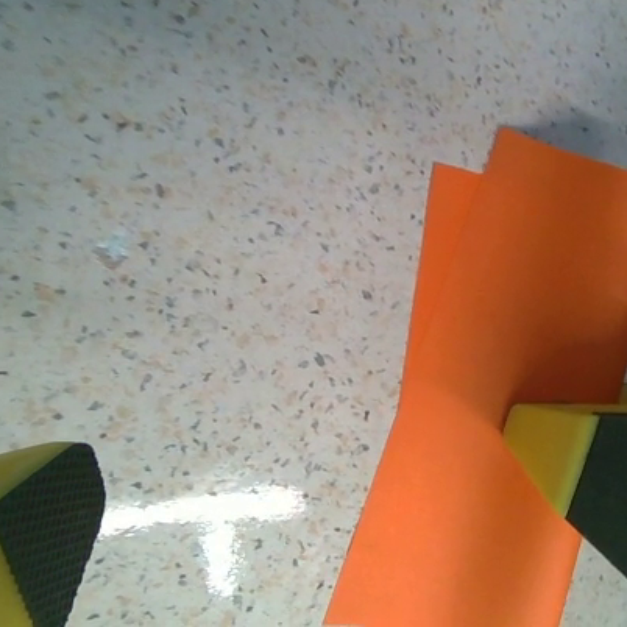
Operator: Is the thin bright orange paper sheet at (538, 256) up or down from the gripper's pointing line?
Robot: down
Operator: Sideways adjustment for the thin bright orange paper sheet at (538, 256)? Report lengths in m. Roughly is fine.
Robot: 0.06 meters to the right
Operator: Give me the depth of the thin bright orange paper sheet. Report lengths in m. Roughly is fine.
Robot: 0.23 meters
